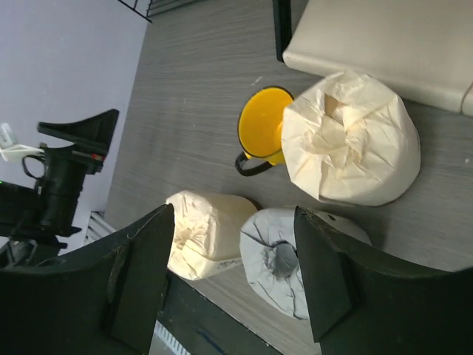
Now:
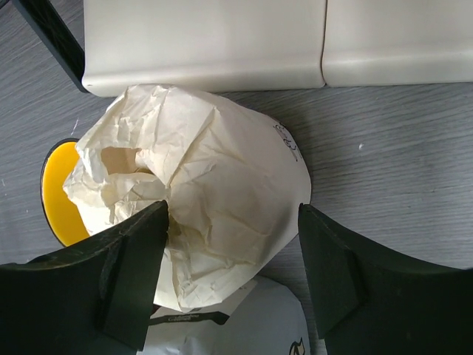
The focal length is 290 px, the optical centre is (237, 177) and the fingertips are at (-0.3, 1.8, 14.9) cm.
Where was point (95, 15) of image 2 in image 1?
[315, 10]
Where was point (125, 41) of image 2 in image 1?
[328, 36]
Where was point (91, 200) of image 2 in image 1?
[313, 118]
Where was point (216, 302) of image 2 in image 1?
[344, 196]
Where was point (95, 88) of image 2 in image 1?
[290, 61]
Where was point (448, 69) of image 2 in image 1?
out of view
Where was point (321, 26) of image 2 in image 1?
out of view
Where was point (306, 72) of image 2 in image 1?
[451, 99]
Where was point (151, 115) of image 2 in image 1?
[355, 88]
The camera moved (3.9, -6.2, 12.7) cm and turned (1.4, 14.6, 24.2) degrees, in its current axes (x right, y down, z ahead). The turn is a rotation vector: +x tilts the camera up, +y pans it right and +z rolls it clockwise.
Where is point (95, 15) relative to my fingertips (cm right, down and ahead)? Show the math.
Match in image 1: (315, 10)
Lens distortion: small
Corrected for the turn = (315, 10) rotated by (-1.4, -14.6, -24.2) degrees = (169, 18)
Shift in x = 169 - 95 = 74 px
Pixels from centre = 169 - 237 = -68 px
Depth = (focal length * move right - pixels from centre * move ahead) / shift = (290 * 3.9 - (-68) * 12.7) / 74 = (1131 - (-863.6)) / 74 = 1994.6 / 74 = 27.0 cm
Right of the camera ≈ -13.3 cm
Down from the camera ≈ -15.3 cm
From the fingertips = (right, down, depth) - fingertips = (-13.3, -15.3, 27.0) - (-0.3, 1.8, 14.9) = (-13.0, -17.1, 12.1) cm
Between the fingers? no
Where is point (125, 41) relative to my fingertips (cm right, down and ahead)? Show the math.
Match in image 1: (328, 36)
Lens distortion: small
Corrected for the turn = (328, 36) rotated by (-1.4, -14.6, -24.2) degrees = (192, 38)
Shift in x = 192 - 125 = 67 px
Pixels from centre = 192 - 237 = -45 px
Depth = (focal length * move right - pixels from centre * move ahead) / shift = (290 * 3.9 - (-45) * 12.7) / 67 = (1131 - (-571.5)) / 67 = 1702.5 / 67 = 25.4 cm
Right of the camera ≈ -9.9 cm
Down from the camera ≈ -12.1 cm
From the fingertips = (right, down, depth) - fingertips = (-9.9, -12.1, 25.4) - (-0.3, 1.8, 14.9) = (-9.6, -13.9, 10.5) cm
Between the fingers? no
